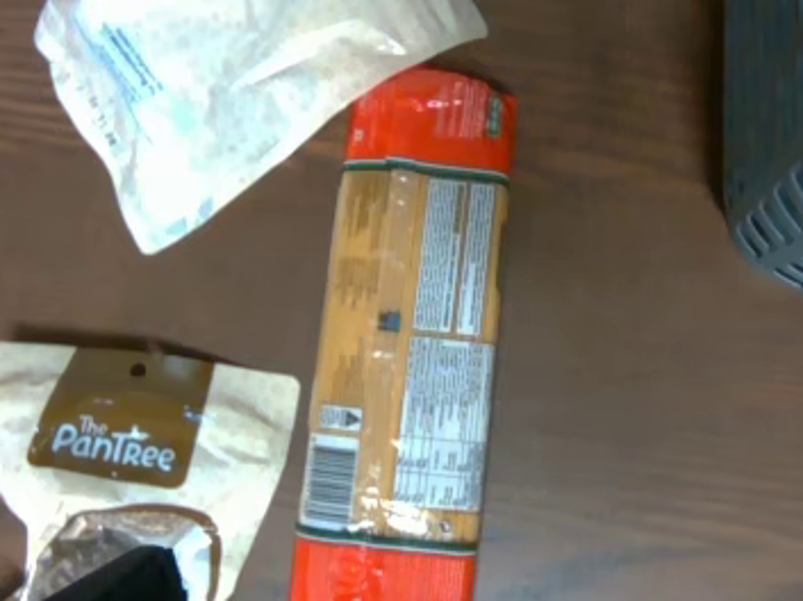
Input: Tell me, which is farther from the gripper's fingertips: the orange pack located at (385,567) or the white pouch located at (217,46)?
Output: the white pouch
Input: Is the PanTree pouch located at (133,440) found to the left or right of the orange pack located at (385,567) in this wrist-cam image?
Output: left
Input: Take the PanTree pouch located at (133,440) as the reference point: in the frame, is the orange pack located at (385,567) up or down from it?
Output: down
